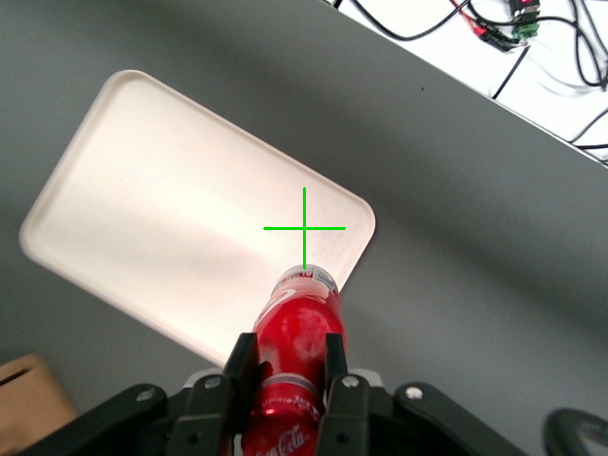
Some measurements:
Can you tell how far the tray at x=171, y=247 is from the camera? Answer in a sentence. The photo places the tray at x=171, y=247 at a depth of 46.2 cm.
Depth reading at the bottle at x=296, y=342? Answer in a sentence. In this image, the depth of the bottle at x=296, y=342 is roughly 15.7 cm.
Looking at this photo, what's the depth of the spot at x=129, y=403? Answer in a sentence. The spot at x=129, y=403 sits 10.1 cm from the camera.
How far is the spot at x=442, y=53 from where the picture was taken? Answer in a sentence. The depth at the spot at x=442, y=53 is 47.9 cm.
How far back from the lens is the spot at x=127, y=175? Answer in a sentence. The range from the camera to the spot at x=127, y=175 is 45.9 cm.
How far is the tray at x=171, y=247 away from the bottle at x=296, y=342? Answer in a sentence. distance from the tray at x=171, y=247 to the bottle at x=296, y=342 is roughly 34.9 cm
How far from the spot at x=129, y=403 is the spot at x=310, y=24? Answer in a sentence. Going straight from the spot at x=310, y=24 to the spot at x=129, y=403 covers 48.5 cm.
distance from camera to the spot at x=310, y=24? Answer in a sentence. From the lens, the spot at x=310, y=24 is about 46.8 cm away.
